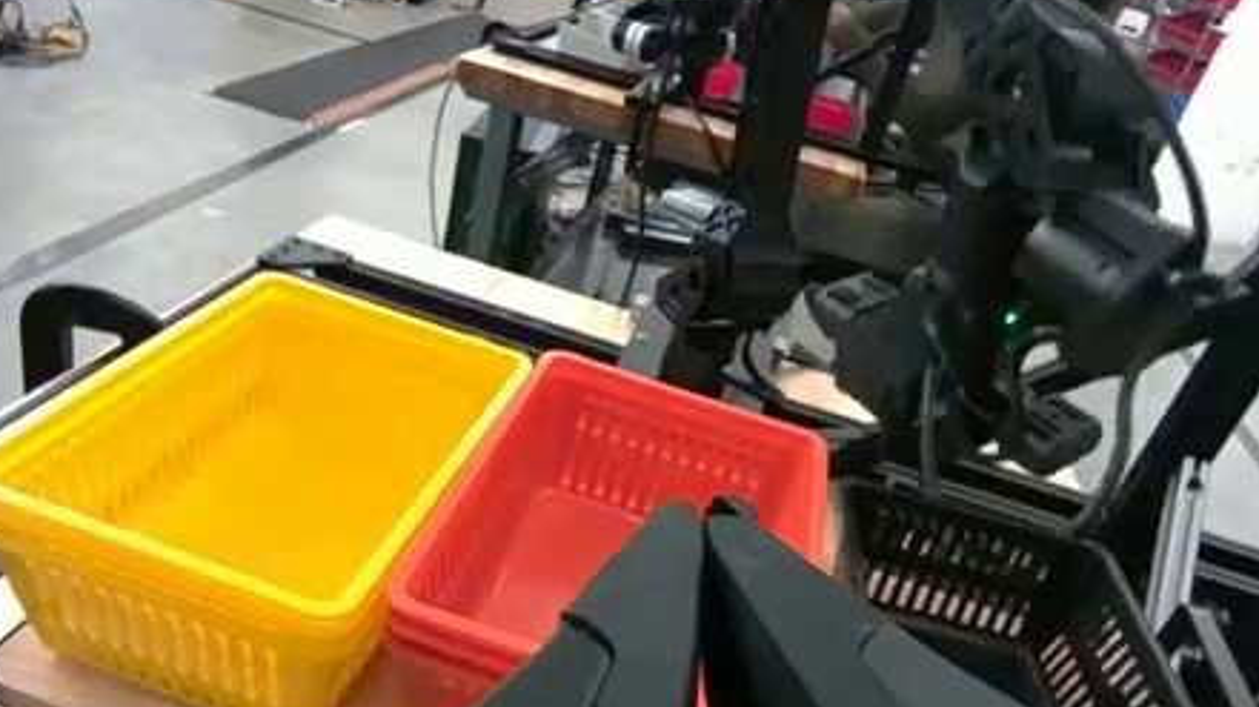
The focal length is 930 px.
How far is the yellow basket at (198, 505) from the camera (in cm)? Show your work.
Real size ~ 15.2 cm
Opposite edges: (103, 666), (312, 288)
Size in the image = sqrt((312 - 103)**2 + (666 - 288)**2) = 432 px
Depth = focal length * real size / size in the image = 930 * 15.2 / 432 = 32.7 cm
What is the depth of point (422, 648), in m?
0.239
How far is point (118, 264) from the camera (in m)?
2.505
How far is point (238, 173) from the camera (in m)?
3.185
